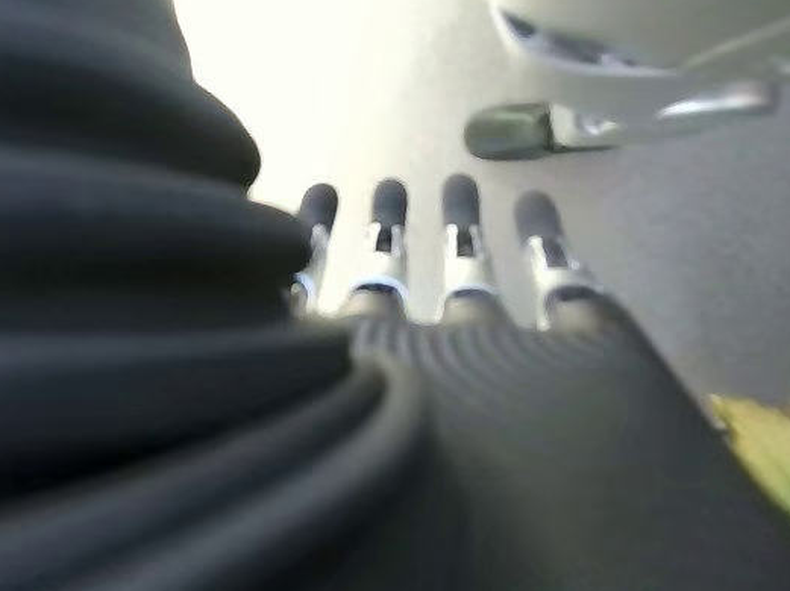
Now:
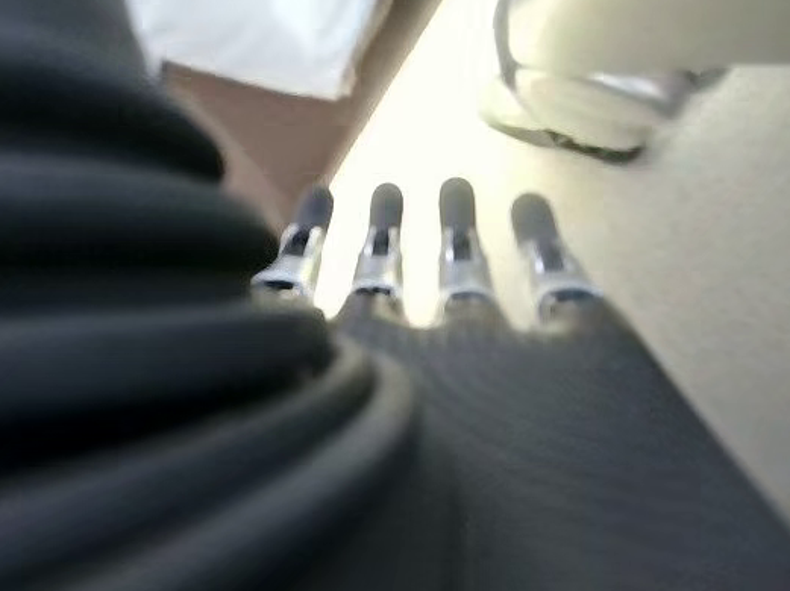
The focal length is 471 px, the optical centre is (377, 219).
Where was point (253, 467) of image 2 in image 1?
on the gripper
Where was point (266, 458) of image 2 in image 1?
on the gripper
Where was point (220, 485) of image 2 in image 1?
on the gripper
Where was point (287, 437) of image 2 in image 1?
on the gripper
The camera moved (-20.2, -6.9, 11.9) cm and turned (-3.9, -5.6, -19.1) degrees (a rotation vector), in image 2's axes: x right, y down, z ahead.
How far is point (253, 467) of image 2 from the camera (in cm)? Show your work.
Match in image 1: it moves with the camera, so can't triangulate
Estimated depth ≈ 5.4 cm
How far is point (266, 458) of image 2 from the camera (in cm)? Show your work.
Match in image 1: it moves with the camera, so can't triangulate
Estimated depth ≈ 5.6 cm
